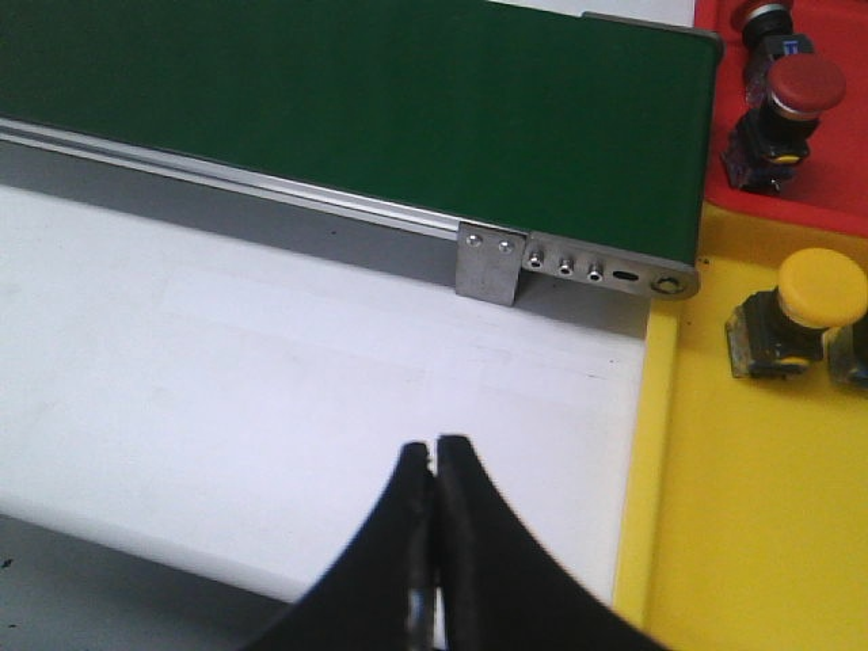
(1) What is the vertical displacement of the yellow tray @ (746,528) from the gripper axis in the tool frame?
Solution: The yellow tray @ (746,528) is 0.136 m down.
(2) Left or right of the gripper: the yellow button @ (821,284)?
Solution: I'd say right.
(3) Pick whichever of the yellow-capped btn @ (776,328) and the red tray @ (827,193) is closer to the fingertips.
Solution: It would be the yellow-capped btn.
(4) how far do the fingers have to go forward to get to the yellow button @ (821,284)
Solution: Estimated 0.177 m.
